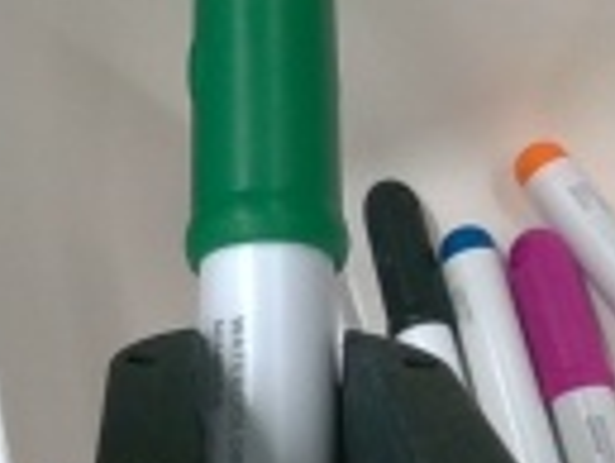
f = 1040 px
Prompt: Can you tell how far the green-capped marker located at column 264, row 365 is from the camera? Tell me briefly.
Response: That's 9.5 cm.

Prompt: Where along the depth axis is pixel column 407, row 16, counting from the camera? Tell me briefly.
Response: Close to 25.6 cm.

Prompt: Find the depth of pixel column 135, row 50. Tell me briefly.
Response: 23.1 cm, roughly.

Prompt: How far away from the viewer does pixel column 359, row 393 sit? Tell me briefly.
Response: Looks like 9.4 cm.

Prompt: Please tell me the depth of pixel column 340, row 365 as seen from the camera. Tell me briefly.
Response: The depth is 10.5 cm.

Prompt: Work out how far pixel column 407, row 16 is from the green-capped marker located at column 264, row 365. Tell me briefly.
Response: It comes to 17.5 cm.

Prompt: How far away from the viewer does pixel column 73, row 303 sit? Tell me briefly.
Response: About 17.7 cm.

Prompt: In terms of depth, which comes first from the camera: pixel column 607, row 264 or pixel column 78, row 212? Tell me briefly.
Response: Pixel column 78, row 212 is nearer.

